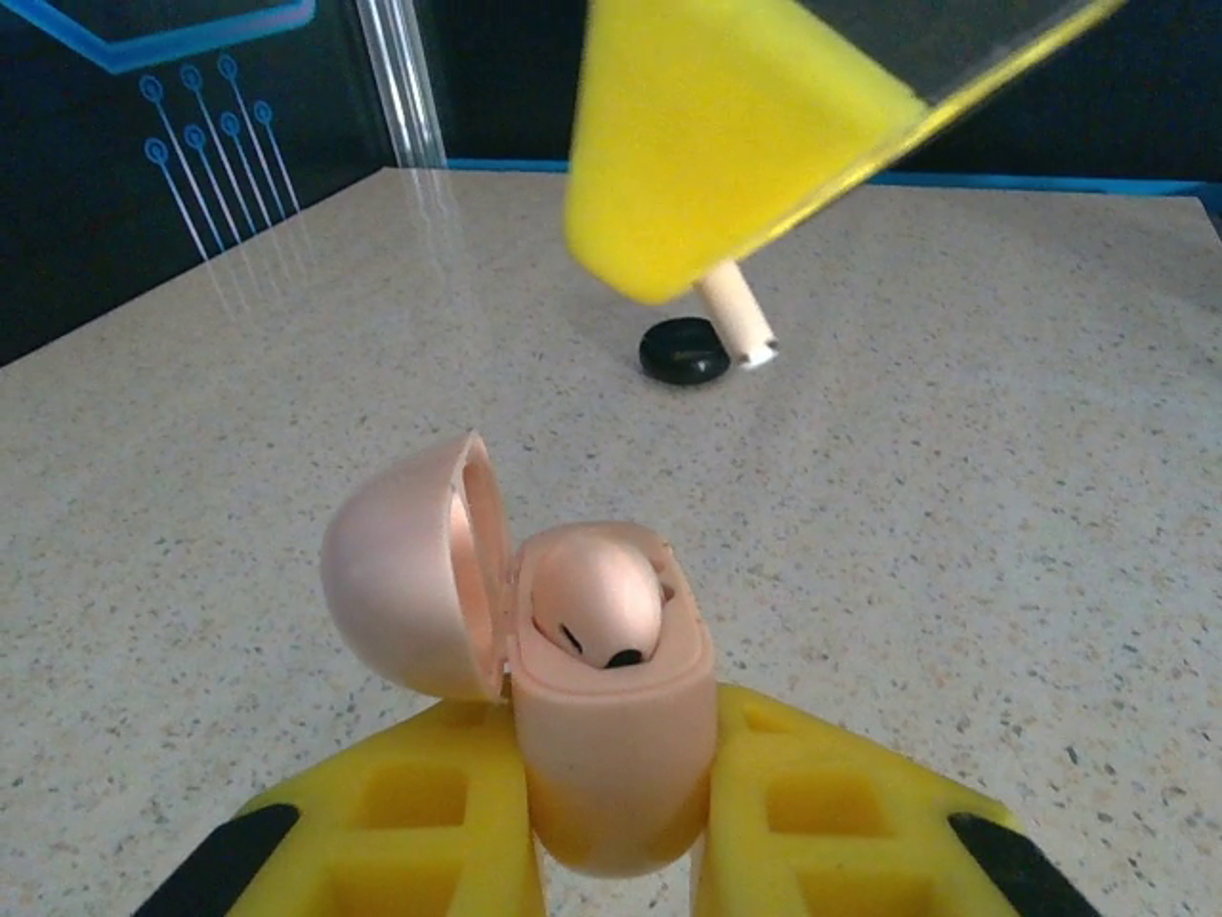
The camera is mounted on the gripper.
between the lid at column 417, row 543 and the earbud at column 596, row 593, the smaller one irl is the earbud.
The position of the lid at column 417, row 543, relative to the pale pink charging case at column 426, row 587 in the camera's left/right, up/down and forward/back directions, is 0.1cm to the left, 0.4cm up and 0.2cm forward.
